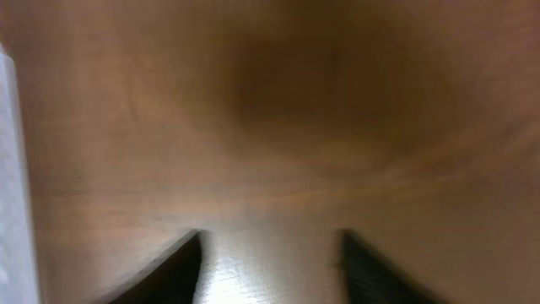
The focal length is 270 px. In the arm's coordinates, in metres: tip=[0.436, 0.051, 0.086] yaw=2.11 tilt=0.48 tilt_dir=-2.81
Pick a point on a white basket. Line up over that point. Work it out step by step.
White basket: at (13, 186)
Going straight down, the gripper lands at: (253, 206)
Offset right in the image ≈ -0.153 m
Offset up in the image ≈ 0.015 m
Image right, in the arm's axes = (cos(yaw), sin(yaw)) = (cos(2.11), sin(2.11)) = (-0.513, 0.858)
Image up, in the arm's axes = (-sin(yaw), cos(yaw)) = (-0.858, -0.513)
Move = offset right · image right + offset up · image up = -0.153 · (-0.513, 0.858) + 0.015 · (-0.858, -0.513) = (0.066, -0.139) m
New position = tip + move = (0.436, 0.051) + (0.066, -0.139) = (0.502, -0.088) m
Distance to move = √(0.066² + (-0.139)²) = 0.154 m
Lined up before moving (within 0.02 m)? 0.154 ≥ 0.02, so no
